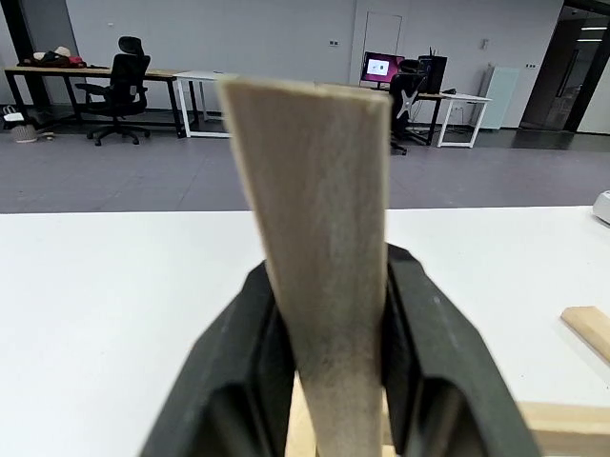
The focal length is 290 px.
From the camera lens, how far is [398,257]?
0.072 meters

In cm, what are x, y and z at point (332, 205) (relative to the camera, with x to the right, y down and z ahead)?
(0.2, -0.7, 5.5)

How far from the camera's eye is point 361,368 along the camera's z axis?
2.79 inches

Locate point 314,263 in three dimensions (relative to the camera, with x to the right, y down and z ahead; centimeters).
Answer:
(-0.1, 0.4, 5.9)

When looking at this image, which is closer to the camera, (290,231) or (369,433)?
(290,231)

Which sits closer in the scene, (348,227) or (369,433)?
(348,227)

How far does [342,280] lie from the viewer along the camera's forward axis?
60mm

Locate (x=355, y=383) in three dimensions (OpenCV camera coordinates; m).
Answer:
(0.009, 0.036, 0.074)

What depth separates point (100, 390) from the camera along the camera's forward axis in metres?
0.242

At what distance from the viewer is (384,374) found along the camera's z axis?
71 millimetres

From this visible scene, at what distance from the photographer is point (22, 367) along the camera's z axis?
25.0 cm

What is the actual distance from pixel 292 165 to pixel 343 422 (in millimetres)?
72

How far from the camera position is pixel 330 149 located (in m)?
0.053

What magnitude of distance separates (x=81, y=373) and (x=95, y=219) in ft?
0.937

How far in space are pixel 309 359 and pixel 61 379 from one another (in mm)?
296

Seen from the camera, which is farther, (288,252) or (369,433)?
(369,433)

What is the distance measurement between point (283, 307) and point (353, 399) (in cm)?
3.5

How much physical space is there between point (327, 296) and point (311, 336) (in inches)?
0.46

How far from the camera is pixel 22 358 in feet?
0.843

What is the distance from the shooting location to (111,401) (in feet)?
0.775

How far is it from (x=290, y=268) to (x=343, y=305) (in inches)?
0.56
